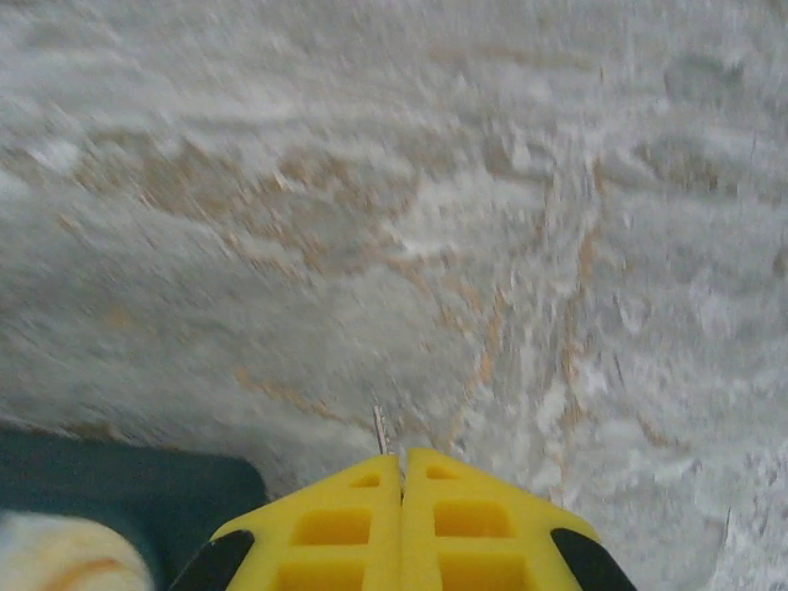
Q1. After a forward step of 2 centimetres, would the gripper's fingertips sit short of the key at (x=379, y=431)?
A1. yes

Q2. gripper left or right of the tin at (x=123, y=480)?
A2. right

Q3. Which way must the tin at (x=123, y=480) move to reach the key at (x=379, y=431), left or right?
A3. right

